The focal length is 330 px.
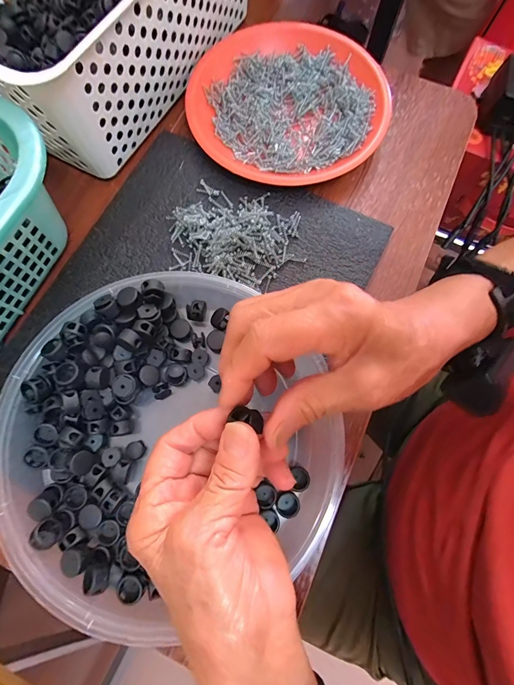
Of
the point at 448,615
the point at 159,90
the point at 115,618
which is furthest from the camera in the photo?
the point at 159,90

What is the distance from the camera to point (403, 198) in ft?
1.11

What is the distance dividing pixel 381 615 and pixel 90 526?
0.32m

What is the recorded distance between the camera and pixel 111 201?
316mm

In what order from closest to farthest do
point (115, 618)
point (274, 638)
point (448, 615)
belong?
point (274, 638) → point (115, 618) → point (448, 615)

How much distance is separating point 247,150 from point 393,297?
204 millimetres

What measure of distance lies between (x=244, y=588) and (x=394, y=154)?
15.64 inches

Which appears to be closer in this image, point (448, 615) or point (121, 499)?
point (121, 499)

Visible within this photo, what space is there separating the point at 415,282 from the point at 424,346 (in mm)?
162

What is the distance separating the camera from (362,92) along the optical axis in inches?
13.07

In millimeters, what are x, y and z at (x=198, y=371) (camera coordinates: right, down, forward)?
(-46, 23, 263)

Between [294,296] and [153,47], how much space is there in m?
0.27

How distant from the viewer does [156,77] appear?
30.0 cm

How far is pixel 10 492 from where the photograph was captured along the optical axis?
0.735 ft

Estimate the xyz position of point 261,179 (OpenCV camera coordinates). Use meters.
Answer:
(0.004, -0.150, 0.305)

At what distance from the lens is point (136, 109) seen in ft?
0.98

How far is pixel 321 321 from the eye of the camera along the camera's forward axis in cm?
14.7

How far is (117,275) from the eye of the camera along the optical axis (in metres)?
0.30

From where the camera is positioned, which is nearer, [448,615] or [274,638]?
[274,638]

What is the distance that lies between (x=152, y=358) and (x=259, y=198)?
0.590ft

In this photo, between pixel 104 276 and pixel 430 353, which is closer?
pixel 430 353

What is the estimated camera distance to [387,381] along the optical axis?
0.16 meters

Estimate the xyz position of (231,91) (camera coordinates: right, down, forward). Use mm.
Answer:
(-26, -258, 342)
